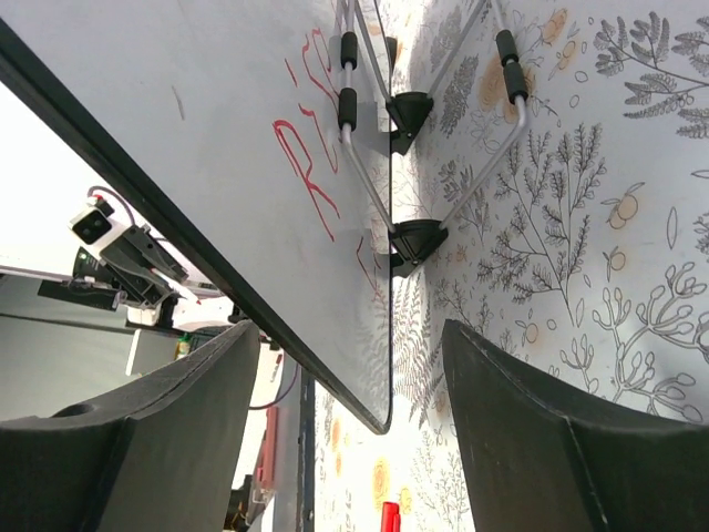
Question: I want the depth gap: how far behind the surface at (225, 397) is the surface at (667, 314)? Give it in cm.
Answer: 2.9 cm

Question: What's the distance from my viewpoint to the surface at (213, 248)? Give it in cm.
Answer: 11.4 cm

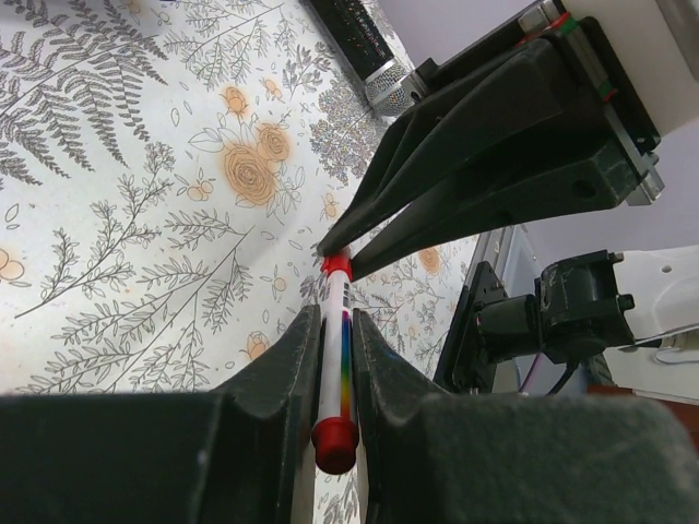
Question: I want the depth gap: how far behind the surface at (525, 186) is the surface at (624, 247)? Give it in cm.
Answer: 49.2 cm

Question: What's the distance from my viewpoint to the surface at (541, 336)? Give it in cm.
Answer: 40.8 cm

